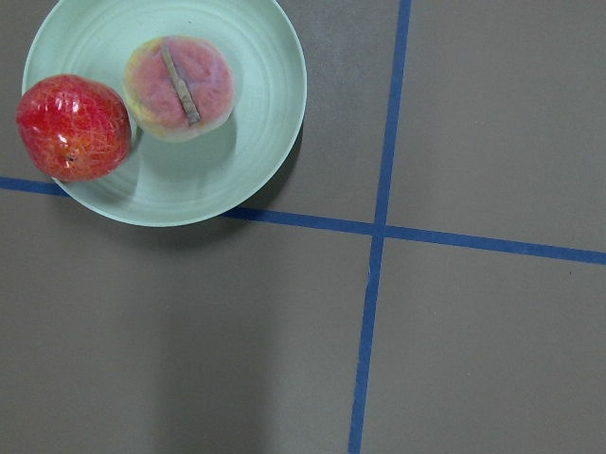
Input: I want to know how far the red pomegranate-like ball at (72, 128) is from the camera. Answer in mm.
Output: About 301 millimetres from the camera.
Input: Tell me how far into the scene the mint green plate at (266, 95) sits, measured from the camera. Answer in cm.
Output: About 37.2 centimetres.
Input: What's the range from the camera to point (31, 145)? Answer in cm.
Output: 30.4 centimetres, roughly.
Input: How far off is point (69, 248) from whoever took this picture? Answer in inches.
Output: 14.5 inches or so.
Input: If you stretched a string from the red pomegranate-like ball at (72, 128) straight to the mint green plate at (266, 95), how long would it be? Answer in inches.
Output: Around 6.0 inches.
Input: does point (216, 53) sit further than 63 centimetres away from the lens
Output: No
